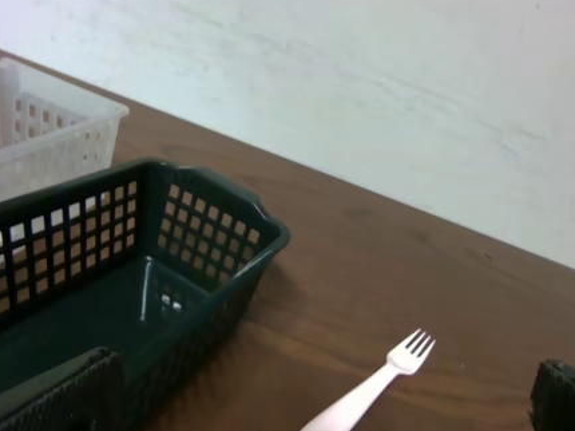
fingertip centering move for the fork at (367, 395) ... right: 3.0 centimetres, down: 17.0 centimetres
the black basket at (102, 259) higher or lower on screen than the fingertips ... higher
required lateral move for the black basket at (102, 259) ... left
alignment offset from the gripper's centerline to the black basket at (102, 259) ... left: 16.9 centimetres, down: 8.4 centimetres
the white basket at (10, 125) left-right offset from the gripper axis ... left: 28.4 centimetres
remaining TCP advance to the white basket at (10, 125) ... 31.4 centimetres
